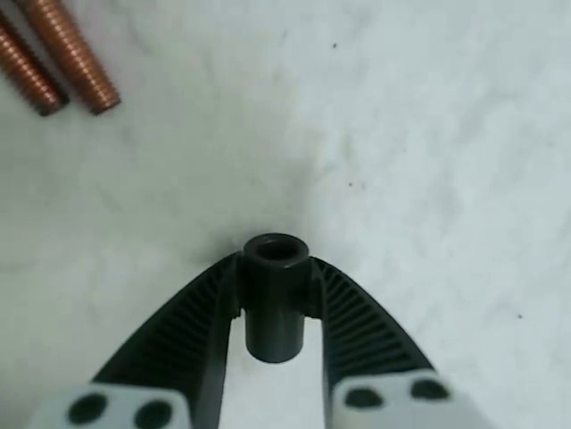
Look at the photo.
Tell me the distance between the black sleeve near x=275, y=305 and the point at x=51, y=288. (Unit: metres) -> Approximately 0.077 metres.
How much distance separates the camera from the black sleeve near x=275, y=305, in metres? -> Approximately 0.119 metres.
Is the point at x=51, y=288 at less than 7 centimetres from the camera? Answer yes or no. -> No.
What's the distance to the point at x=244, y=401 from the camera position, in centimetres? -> Approximately 15.6 centimetres.
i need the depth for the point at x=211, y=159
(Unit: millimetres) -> Approximately 125 millimetres.
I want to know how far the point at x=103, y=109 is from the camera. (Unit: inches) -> Approximately 4.3 inches.
